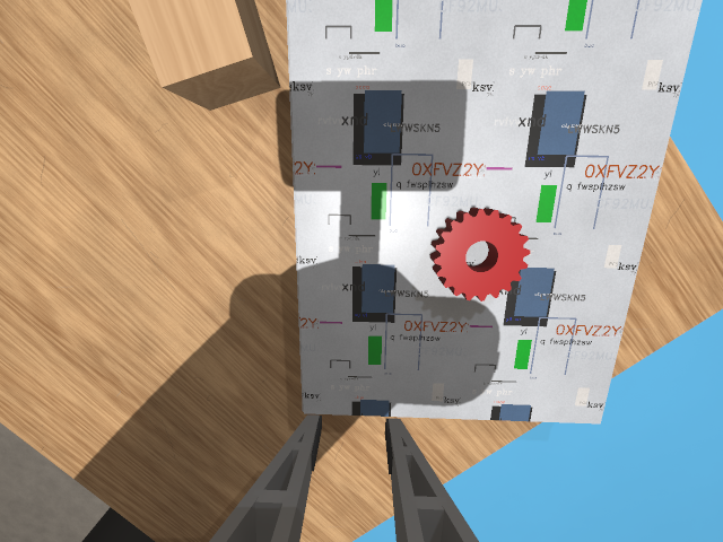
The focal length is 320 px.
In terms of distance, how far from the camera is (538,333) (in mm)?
150

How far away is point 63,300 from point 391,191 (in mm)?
191

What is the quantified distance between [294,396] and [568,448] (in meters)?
0.168

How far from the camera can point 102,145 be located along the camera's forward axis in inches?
6.12

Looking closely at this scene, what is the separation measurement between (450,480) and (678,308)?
161 mm

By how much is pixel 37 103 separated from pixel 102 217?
2.27 inches

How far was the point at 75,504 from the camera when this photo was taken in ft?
4.634

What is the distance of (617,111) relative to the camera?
125mm

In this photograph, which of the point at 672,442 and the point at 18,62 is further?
the point at 672,442

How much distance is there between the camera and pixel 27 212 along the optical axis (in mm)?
165

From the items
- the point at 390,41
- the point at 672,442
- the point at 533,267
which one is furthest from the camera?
the point at 672,442

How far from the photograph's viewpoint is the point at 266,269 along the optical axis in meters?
0.168

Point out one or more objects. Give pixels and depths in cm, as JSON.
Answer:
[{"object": "block", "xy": [207, 49], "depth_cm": 11.2}, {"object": "gear", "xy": [495, 262], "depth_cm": 13.1}, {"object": "book", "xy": [464, 140], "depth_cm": 13.0}]

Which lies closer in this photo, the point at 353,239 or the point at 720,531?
the point at 353,239

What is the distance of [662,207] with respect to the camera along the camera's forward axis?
0.154 m

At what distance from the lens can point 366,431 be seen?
0.631ft

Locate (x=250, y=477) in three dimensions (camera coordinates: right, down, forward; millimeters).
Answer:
(-72, 133, 204)

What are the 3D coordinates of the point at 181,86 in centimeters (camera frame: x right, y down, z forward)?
(-6.7, -6.9, 11.9)
